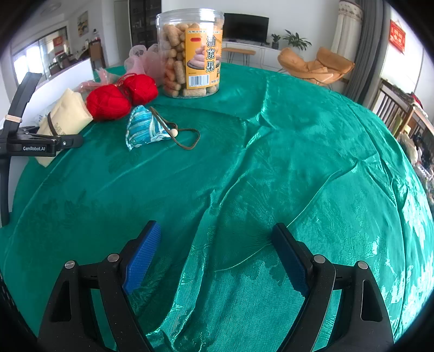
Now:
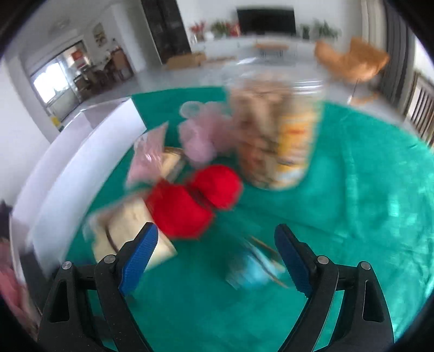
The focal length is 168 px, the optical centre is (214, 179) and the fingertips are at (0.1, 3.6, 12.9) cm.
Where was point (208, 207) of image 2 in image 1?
[129, 100]
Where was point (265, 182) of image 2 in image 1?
[180, 90]
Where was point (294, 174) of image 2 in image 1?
[202, 82]
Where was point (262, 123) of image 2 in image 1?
[173, 36]
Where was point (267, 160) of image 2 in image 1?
[177, 63]
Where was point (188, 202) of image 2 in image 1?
[114, 92]
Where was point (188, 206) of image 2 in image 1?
[113, 94]
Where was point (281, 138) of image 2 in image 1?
[186, 44]
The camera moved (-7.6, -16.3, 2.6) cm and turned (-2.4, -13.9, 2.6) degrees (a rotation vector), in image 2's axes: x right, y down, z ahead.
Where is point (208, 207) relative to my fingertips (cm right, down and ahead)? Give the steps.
Match in image 1: (129, 100)
Lens distortion: too large to triangulate
Depth by eye ~ 20.7 cm
Right of the camera = (x - centre x) * depth / focal length = (208 - 214) * 20.7 / 168 = -0.7 cm
Down from the camera = (y - centre y) * depth / focal length = (207 - 179) * 20.7 / 168 = 3.5 cm
From the fingertips = (right, down, depth) - fingertips = (-0.7, 3.5, 20.7) - (0.1, 3.6, 12.9) = (-0.8, -0.1, 7.8) cm
If I closed now, would that point be between the fingertips? no
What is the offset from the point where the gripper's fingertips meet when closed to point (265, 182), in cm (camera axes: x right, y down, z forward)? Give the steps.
Match in image 1: (180, 90)
Lens distortion: too large to triangulate
Depth by eye ~ 21.4 cm
Right of the camera ~ 6.7 cm
Down from the camera ~ 0.4 cm
From the fingertips = (right, down, depth) - fingertips = (6.7, 0.4, 21.4) - (0.1, 3.6, 12.9) = (6.6, -3.2, 8.5) cm
If I closed now, would that point be between the fingertips? no
